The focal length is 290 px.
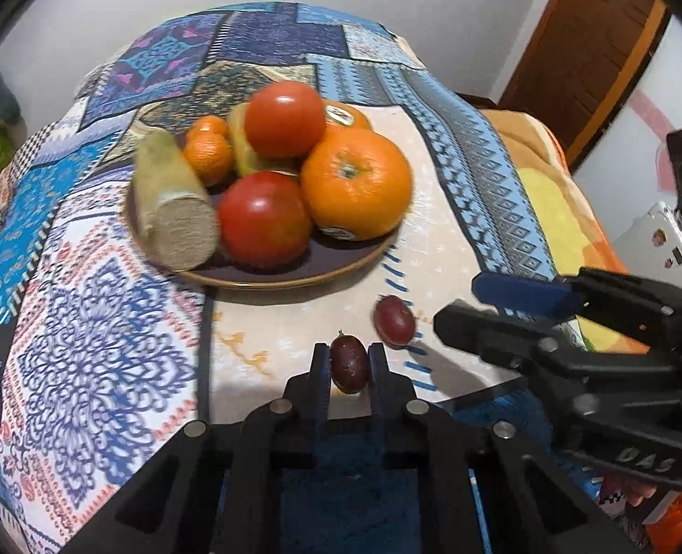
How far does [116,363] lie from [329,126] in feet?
0.576

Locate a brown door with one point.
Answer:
(587, 60)

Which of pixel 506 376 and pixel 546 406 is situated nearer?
pixel 546 406

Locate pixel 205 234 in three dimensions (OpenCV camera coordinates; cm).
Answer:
(-5.8, -1.8, 11.1)

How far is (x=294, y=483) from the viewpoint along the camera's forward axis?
0.298 ft

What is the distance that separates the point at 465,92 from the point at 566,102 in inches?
29.80

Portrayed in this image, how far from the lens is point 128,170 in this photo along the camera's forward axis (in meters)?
0.169

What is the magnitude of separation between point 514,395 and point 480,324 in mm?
78

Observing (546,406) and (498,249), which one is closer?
(546,406)

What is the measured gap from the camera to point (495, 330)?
0.089 metres

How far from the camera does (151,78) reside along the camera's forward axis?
263 mm

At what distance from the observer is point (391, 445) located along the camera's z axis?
0.215 feet

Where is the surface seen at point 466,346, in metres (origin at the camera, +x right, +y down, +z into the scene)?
(0.048, 0.027, 0.099)

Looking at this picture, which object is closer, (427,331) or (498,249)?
(427,331)

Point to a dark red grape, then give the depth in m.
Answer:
(349, 368), 0.112 m

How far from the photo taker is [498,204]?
0.209 meters

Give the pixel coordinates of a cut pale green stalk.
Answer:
(172,199)

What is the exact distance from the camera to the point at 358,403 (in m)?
0.121

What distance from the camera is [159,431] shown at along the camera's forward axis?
0.293 feet

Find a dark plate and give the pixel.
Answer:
[304,271]

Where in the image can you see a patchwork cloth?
(96, 306)

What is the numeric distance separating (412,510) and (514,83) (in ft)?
7.622
